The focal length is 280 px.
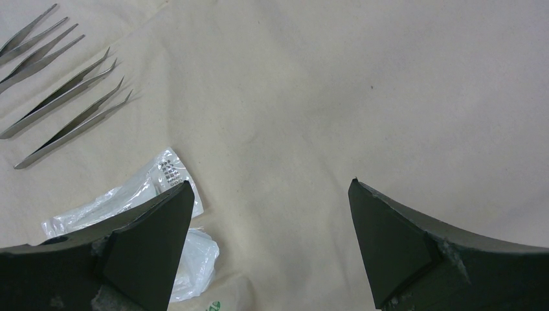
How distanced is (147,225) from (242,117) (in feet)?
0.475

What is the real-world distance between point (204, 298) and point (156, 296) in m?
0.129

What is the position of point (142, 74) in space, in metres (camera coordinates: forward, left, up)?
(0.235, 0.110, 0.069)

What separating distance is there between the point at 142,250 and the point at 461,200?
0.225 metres

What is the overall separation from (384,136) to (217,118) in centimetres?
13.4

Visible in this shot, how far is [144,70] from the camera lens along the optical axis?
0.770ft

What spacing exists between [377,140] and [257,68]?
11.3 centimetres

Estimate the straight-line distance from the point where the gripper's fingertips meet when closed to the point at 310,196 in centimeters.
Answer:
7.9

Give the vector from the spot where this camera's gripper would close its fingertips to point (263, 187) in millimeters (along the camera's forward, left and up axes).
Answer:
(73, 6, -8)

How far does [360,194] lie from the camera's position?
13.2 cm

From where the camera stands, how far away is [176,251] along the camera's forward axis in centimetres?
12.3

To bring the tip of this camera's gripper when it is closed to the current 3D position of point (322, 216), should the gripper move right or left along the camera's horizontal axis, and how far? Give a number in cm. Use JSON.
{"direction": "right", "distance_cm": 4.0}

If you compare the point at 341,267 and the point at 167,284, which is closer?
the point at 167,284

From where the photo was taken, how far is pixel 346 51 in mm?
227

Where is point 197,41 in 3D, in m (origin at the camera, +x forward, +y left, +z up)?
(0.234, 0.064, 0.097)

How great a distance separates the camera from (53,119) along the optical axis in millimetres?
236

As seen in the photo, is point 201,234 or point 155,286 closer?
point 155,286

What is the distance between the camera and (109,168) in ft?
0.756

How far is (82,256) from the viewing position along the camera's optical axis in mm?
63

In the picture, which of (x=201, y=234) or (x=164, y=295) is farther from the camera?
(x=201, y=234)

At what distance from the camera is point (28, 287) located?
53 mm

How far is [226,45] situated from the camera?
0.233m

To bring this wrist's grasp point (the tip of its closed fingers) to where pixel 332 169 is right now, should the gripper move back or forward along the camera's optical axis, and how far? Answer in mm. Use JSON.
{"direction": "forward", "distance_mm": 72}

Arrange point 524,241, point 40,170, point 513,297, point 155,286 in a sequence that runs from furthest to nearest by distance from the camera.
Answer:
point 40,170 → point 524,241 → point 155,286 → point 513,297

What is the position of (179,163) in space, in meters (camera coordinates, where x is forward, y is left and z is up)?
(0.226, 0.075, -0.006)

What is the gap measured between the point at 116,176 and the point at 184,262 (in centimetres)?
9.0

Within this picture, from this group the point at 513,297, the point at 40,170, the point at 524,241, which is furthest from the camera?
the point at 40,170
